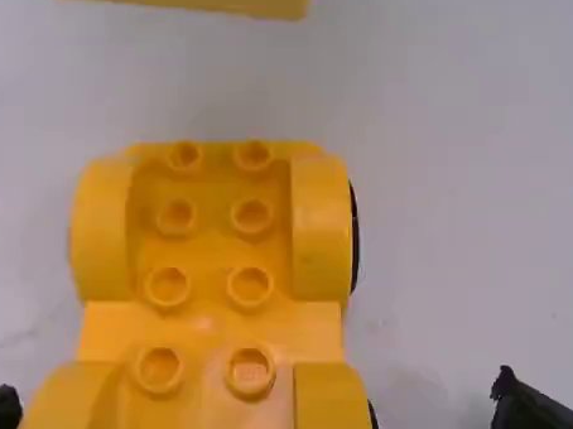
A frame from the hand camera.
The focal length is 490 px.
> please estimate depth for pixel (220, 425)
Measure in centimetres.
8.0 centimetres, roughly.
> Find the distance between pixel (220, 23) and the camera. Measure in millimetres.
It's 177 millimetres away.
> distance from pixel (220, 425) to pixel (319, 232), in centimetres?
About 3.8 centimetres, straight-line.
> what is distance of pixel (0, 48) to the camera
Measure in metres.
Somewhere near 0.169 metres.
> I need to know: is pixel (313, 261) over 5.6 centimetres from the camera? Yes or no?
yes
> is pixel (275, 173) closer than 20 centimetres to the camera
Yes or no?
yes
